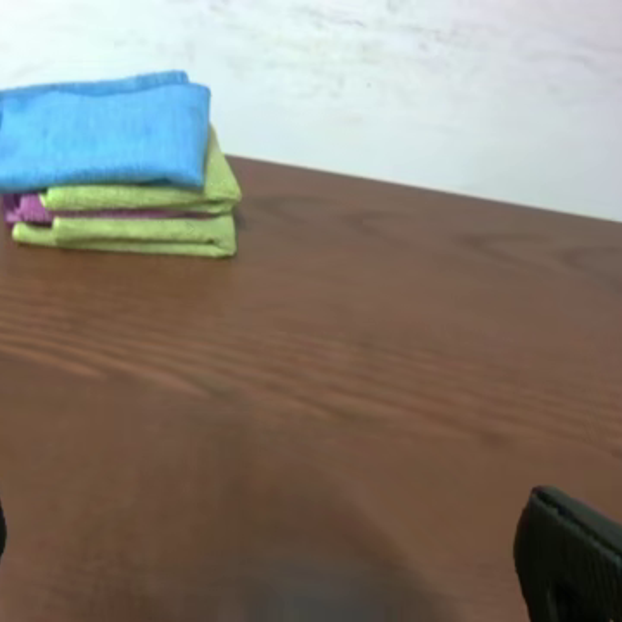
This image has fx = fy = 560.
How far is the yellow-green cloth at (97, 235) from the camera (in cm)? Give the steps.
Real size ≈ 16.4 cm
Endpoints: (12, 235), (234, 235)
Apparent size = 234 − 12 = 222 px
Depth = focal length × real size / apparent size = 560 × 16.4 / 222 = 41.4 cm
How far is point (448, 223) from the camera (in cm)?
54.9
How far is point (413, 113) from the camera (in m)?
0.59
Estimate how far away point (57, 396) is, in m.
0.31
